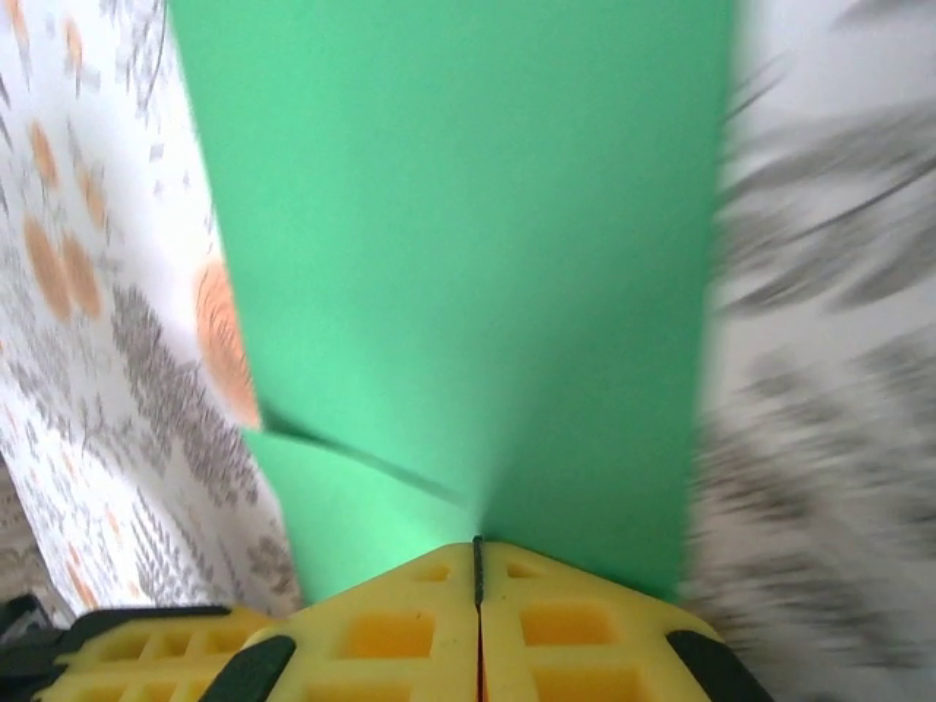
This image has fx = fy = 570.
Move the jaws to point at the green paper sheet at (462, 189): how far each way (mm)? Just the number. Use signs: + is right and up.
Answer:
-2, 59
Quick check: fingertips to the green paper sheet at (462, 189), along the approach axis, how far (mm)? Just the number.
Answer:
6
